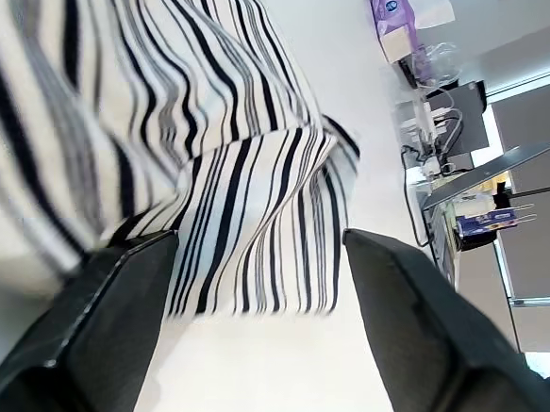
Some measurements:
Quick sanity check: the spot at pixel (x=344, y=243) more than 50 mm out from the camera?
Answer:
yep
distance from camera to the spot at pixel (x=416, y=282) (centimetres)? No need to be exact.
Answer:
The camera is 6 cm from the spot at pixel (x=416, y=282).
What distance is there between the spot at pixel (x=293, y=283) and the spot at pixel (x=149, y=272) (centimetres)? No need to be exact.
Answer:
approx 8 cm
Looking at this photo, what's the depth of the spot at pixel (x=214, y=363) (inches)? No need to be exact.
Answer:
The camera is 4 in from the spot at pixel (x=214, y=363).
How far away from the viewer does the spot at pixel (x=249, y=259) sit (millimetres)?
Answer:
123 mm, roughly.
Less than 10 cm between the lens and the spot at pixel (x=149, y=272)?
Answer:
yep
